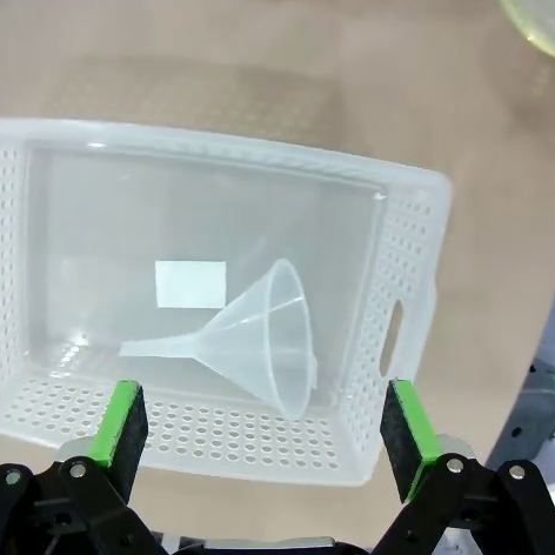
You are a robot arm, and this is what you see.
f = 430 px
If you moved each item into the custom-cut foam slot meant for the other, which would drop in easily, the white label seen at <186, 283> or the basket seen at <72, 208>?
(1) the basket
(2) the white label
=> 2
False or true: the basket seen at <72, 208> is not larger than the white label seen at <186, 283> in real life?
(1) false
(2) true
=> 1
